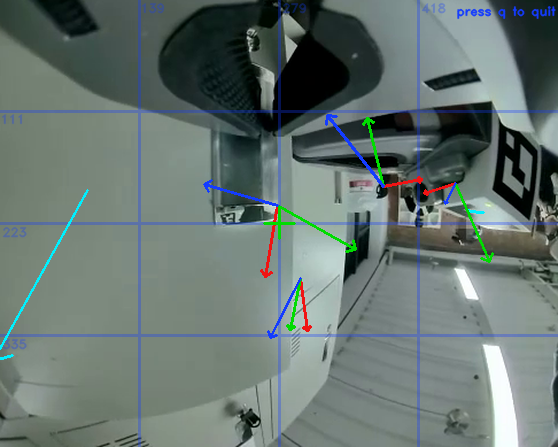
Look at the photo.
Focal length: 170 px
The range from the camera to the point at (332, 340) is 44 centimetres.
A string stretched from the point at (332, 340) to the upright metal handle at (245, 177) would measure 53 centimetres.
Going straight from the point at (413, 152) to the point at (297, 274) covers 22 centimetres.
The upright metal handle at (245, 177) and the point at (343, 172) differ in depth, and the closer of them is the upright metal handle at (245, 177).
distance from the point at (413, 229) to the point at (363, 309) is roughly 269 centimetres
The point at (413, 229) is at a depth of 370 centimetres.
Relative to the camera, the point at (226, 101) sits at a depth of 7 centimetres.
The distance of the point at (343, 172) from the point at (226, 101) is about 36 centimetres.
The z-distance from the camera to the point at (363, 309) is 235 centimetres.
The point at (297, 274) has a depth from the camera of 26 centimetres.
